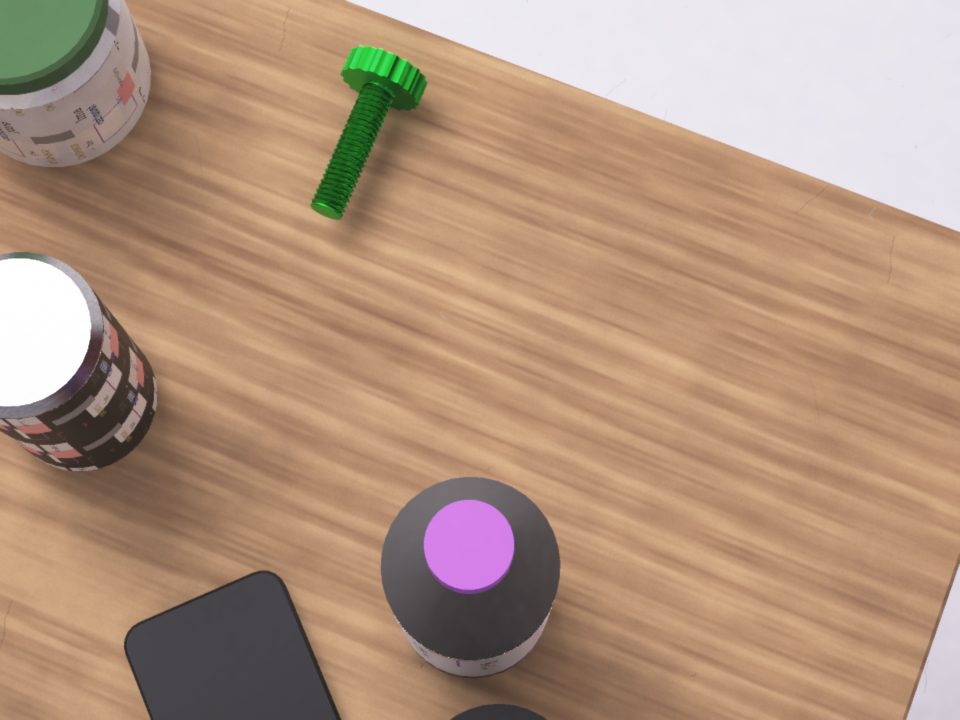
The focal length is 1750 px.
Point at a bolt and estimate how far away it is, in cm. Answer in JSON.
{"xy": [374, 100], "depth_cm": 79.1}
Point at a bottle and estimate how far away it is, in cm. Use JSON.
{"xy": [471, 575], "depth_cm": 57.9}
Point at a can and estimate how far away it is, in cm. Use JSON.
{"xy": [68, 368], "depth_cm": 66.2}
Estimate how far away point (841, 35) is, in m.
1.642
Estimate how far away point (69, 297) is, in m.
0.669
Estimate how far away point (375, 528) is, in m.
0.770
